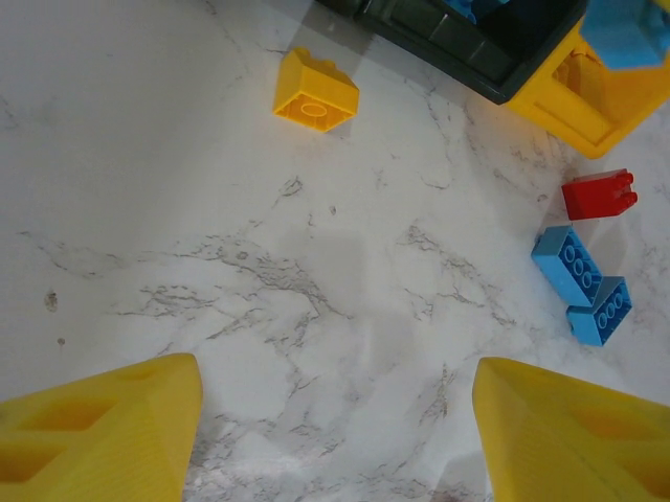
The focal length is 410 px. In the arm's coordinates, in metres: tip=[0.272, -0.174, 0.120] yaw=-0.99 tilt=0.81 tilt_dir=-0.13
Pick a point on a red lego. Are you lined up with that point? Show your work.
Red lego: pixel (597, 196)
Where the gripper would land if it went straight down: (204, 326)
Offset right in the picture ≈ 0.301 m
Offset up in the picture ≈ 0.089 m
Picture right, in the arm's axes = (cos(yaw), sin(yaw)) = (cos(-0.99), sin(-0.99)) = (0.549, -0.836)
Picture up, in the arm's axes = (-sin(yaw), cos(yaw)) = (0.836, 0.549)
Move = offset right × picture right + offset up × picture up = 0.301 × (0.549, -0.836) + 0.089 × (0.836, 0.549) = (0.240, -0.203) m
Goal = tip + move = (0.272, -0.174) + (0.240, -0.203) = (0.512, -0.377) m
Distance to move = √(0.240² + (-0.203)²) = 0.314 m
Lined up (within 0.02 m)? 0.314 ≥ 0.02, so no
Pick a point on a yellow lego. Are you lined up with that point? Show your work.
Yellow lego: pixel (317, 96)
Where the gripper would land if it went straight down: (204, 326)
Offset right in the picture ≈ 0.039 m
Offset up in the picture ≈ 0.105 m
Picture right, in the arm's axes = (cos(yaw), sin(yaw)) = (cos(-0.99), sin(-0.99)) = (0.549, -0.836)
Picture up, in the arm's axes = (-sin(yaw), cos(yaw)) = (0.836, 0.549)
Move = offset right × picture right + offset up × picture up = 0.039 × (0.549, -0.836) + 0.105 × (0.836, 0.549) = (0.109, 0.025) m
Goal = tip + move = (0.272, -0.174) + (0.109, 0.025) = (0.381, -0.149) m
Distance to move = √(0.109² + 0.025²) = 0.112 m
Lined up (within 0.02 m)? 0.112 ≥ 0.02, so no
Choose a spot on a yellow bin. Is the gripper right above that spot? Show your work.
Yellow bin: pixel (589, 105)
Where the gripper would land if it went straight down: (204, 326)
Offset right in the picture ≈ 0.271 m
Offset up in the picture ≈ 0.155 m
Picture right, in the arm's axes = (cos(yaw), sin(yaw)) = (cos(-0.99), sin(-0.99)) = (0.549, -0.836)
Picture up, in the arm's axes = (-sin(yaw), cos(yaw)) = (0.836, 0.549)
Move = offset right × picture right + offset up × picture up = 0.271 × (0.549, -0.836) + 0.155 × (0.836, 0.549) = (0.278, -0.141) m
Goal = tip + move = (0.272, -0.174) + (0.278, -0.141) = (0.550, -0.315) m
Distance to move = √(0.278² + (-0.141)²) = 0.312 m
Lined up (within 0.02 m)? 0.312 ≥ 0.02, so no
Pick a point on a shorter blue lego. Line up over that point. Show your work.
Shorter blue lego: pixel (594, 323)
Where the gripper would land if it went straight down: (204, 326)
Offset right in the picture ≈ 0.299 m
Offset up in the picture ≈ -0.013 m
Picture right, in the arm's axes = (cos(yaw), sin(yaw)) = (cos(-0.99), sin(-0.99)) = (0.549, -0.836)
Picture up, in the arm's axes = (-sin(yaw), cos(yaw)) = (0.836, 0.549)
Move = offset right × picture right + offset up × picture up = 0.299 × (0.549, -0.836) + (-0.013) × (0.836, 0.549) = (0.153, -0.257) m
Goal = tip + move = (0.272, -0.174) + (0.153, -0.257) = (0.425, -0.431) m
Distance to move = √(0.153² + (-0.257)²) = 0.299 m
Lined up already (within 0.02 m)? 0.299 ≥ 0.02, so no
